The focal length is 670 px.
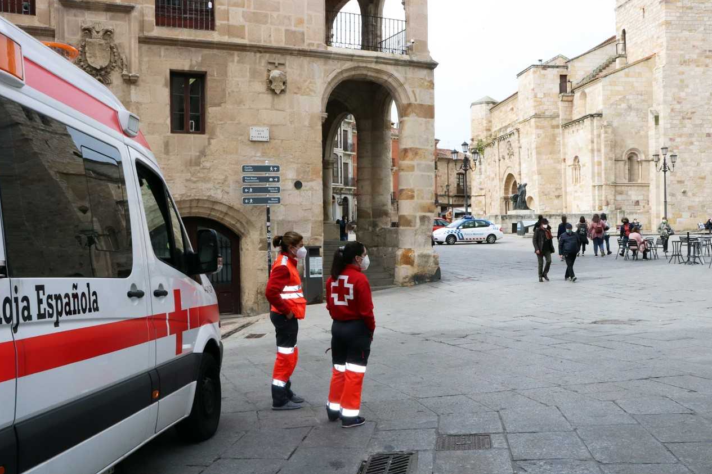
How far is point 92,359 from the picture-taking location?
315 centimetres

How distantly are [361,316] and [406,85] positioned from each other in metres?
12.5

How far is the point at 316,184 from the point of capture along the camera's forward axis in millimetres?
15762

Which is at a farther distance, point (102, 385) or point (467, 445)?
point (467, 445)

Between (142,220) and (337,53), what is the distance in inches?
502

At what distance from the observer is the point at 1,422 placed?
2449 millimetres

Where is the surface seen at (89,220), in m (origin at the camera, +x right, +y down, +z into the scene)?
(-1.32, -0.08, 3.29)

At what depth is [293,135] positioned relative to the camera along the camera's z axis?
1556 cm

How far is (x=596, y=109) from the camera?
48382 mm

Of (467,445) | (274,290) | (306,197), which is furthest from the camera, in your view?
(306,197)

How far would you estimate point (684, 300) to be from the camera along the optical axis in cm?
1324

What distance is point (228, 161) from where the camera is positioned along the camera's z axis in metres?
15.0

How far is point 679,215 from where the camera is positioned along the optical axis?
4462 centimetres

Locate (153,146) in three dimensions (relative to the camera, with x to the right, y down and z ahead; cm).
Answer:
(-438, -197, 1446)

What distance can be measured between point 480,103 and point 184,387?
71547 mm

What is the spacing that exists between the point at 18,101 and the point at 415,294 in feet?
44.5

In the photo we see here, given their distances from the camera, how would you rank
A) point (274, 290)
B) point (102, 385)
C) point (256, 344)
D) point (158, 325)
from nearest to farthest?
point (102, 385) → point (158, 325) → point (274, 290) → point (256, 344)

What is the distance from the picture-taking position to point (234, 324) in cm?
1350

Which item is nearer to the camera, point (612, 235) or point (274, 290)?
point (274, 290)

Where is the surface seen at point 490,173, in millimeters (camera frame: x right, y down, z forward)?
(13640, -6452, 67632)

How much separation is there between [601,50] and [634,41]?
7545 millimetres

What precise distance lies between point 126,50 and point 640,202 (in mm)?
41291

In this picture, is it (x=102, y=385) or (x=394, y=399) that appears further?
(x=394, y=399)
